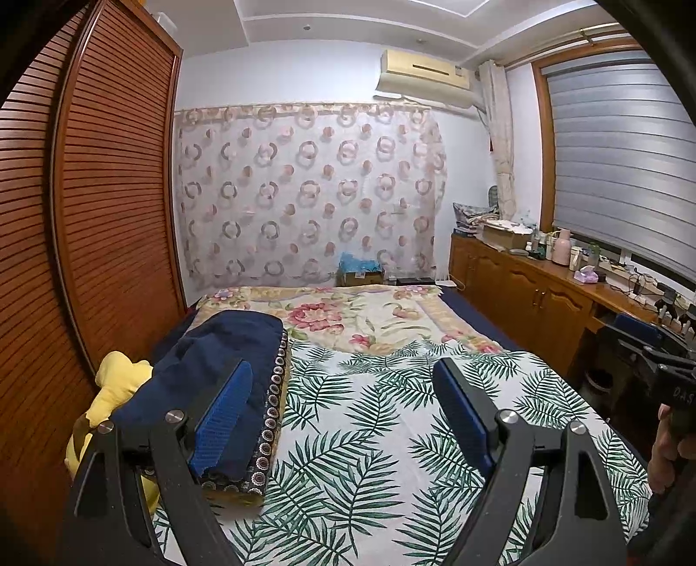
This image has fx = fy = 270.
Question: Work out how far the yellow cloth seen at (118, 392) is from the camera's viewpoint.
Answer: 390mm

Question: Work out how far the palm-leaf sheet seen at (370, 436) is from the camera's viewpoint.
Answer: 317mm

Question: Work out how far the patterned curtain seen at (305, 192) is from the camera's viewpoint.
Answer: 1974mm

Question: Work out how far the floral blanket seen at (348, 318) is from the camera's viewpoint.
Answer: 1176mm

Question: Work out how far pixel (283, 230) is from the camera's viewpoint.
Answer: 2048mm

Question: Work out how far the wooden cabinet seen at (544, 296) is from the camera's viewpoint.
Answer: 1255mm

